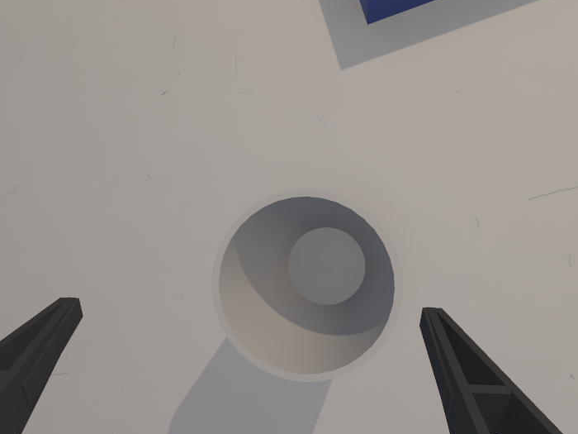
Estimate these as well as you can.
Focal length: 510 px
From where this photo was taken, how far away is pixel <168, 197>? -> About 32.7 cm.
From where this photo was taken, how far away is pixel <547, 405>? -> About 28.9 cm.
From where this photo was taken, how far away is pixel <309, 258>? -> About 30.8 cm.
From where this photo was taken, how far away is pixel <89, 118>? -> About 33.6 cm.
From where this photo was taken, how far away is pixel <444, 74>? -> About 30.3 cm.
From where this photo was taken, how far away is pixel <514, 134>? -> About 29.6 cm.
